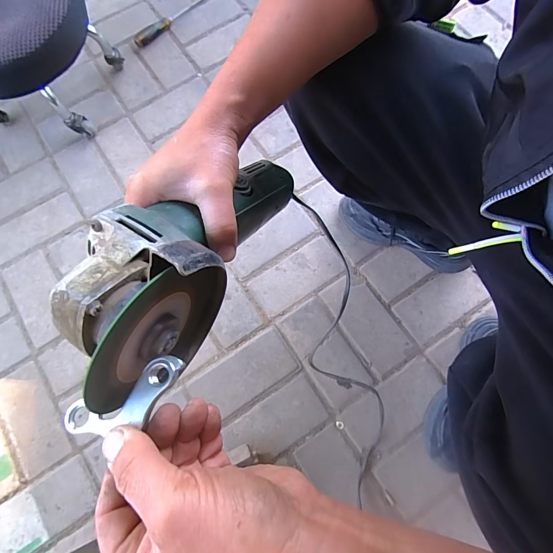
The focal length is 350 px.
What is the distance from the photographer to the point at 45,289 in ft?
2.240

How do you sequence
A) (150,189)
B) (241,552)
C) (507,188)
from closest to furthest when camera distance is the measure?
(241,552) → (507,188) → (150,189)

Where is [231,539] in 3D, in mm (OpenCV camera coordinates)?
(-17, 100, 132)

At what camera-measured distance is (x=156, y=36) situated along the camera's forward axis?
33.46 inches

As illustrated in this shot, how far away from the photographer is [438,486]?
574mm

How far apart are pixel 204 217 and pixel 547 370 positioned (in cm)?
31.2

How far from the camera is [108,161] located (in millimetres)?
768

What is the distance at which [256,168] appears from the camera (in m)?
0.349

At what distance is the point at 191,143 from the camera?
0.836 ft

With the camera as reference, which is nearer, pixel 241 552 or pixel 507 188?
pixel 241 552

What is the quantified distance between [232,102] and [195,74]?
0.687 meters

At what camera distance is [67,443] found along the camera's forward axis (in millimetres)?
602

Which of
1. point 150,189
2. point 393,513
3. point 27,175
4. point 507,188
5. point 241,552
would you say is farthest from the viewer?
point 27,175

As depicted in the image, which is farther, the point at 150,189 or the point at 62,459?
the point at 62,459

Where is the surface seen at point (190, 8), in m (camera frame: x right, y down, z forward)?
(-0.218, -0.684, 0.882)

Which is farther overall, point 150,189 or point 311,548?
point 150,189

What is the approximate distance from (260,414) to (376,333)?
25.8cm

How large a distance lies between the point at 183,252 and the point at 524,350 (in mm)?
324

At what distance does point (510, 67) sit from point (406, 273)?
19.98 inches

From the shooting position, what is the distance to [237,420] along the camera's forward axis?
23.88 inches

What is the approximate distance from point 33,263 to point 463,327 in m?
0.851

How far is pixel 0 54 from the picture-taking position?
60.0cm

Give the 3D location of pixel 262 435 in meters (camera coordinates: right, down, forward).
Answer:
(-0.024, 0.276, 0.599)
